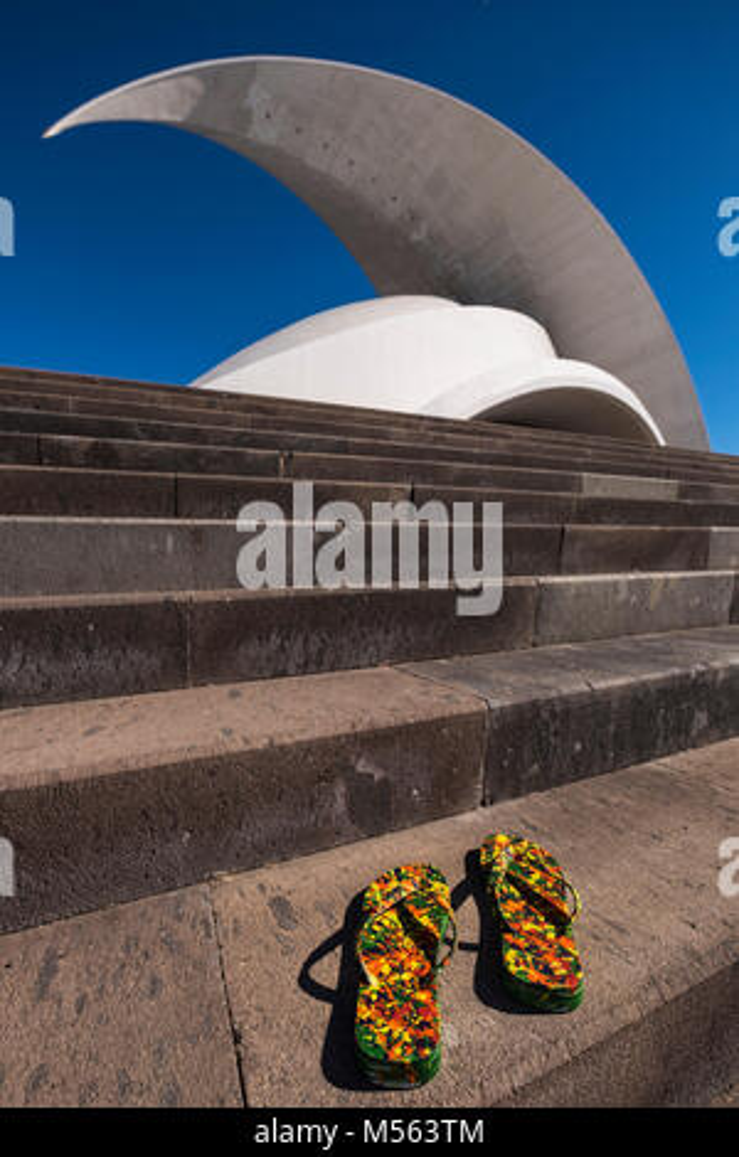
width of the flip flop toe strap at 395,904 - 0.103 metres
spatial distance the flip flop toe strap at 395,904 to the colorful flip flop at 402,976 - 0.084 metres
